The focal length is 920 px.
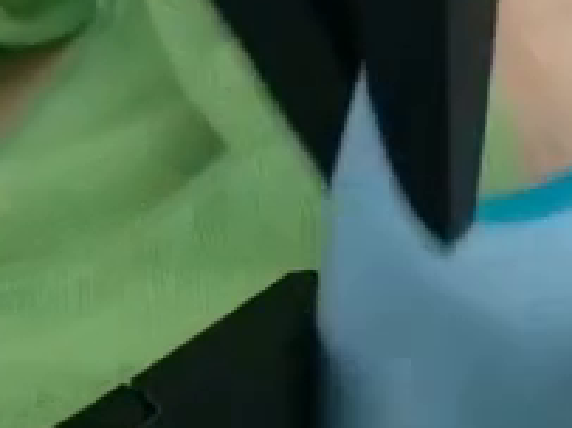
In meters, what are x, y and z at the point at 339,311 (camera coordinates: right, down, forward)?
(0.006, 0.010, 0.098)

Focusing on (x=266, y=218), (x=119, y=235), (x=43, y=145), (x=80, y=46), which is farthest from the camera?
(x=80, y=46)

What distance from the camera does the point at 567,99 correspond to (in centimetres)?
21.6

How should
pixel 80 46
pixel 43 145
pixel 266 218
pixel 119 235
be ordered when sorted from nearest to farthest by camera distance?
1. pixel 266 218
2. pixel 119 235
3. pixel 43 145
4. pixel 80 46

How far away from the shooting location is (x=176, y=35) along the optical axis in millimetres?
214

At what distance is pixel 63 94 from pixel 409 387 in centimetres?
16.4

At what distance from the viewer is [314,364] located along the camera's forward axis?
0.097 meters

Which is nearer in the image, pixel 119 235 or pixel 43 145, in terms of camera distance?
pixel 119 235

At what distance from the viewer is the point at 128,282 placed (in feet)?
0.597

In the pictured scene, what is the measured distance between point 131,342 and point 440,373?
0.076 metres

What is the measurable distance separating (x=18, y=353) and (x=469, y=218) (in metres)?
0.098

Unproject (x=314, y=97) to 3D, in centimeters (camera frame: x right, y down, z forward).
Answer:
(0.3, -1.2, 9.6)

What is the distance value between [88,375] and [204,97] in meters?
0.072

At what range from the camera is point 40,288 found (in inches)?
7.55

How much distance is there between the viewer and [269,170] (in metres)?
0.185

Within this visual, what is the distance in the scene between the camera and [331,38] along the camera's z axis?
9.3 cm

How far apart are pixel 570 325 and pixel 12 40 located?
7.22 inches

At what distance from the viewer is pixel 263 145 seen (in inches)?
7.49

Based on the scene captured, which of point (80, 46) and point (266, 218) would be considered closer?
point (266, 218)

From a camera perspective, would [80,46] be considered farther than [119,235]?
Yes

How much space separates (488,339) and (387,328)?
0.045ft

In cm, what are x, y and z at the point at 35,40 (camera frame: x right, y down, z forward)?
(-6.6, -4.7, 25.3)

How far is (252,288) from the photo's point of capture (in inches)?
6.61
